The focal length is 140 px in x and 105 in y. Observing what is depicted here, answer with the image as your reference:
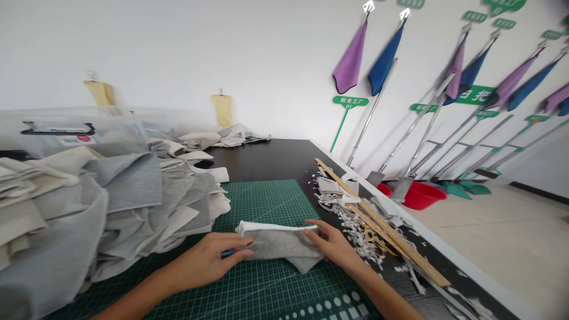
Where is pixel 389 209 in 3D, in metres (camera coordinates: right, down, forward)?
(0.352, 0.219, 0.445)

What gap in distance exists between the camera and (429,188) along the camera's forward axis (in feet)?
4.890

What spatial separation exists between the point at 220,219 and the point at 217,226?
0.96 inches

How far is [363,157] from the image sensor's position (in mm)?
1432

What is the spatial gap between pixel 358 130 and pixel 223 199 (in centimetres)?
135.5

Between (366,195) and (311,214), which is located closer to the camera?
(311,214)

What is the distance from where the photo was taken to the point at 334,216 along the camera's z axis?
0.421 meters

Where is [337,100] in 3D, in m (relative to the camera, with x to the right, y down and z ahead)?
(0.459, -0.637, 1.114)

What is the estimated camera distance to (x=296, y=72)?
42.84 inches

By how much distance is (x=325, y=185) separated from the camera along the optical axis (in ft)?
1.786

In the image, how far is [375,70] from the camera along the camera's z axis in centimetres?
93.9

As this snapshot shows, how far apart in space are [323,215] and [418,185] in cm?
176.9

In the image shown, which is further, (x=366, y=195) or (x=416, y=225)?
(x=366, y=195)

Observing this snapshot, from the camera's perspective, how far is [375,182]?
1.425 meters

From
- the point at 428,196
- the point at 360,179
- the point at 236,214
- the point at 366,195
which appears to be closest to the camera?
the point at 236,214

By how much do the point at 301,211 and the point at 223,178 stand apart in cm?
32.8

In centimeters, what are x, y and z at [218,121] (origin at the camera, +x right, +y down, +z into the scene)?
(-50.5, -40.1, 109.3)

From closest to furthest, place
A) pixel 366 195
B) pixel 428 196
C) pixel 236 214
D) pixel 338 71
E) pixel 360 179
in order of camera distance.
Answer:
pixel 236 214, pixel 366 195, pixel 360 179, pixel 338 71, pixel 428 196

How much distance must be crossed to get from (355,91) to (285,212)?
1.267 m

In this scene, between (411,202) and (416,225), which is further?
(411,202)

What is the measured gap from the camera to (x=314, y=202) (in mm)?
472

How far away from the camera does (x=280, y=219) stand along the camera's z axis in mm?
390

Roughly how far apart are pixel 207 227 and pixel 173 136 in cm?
91.3
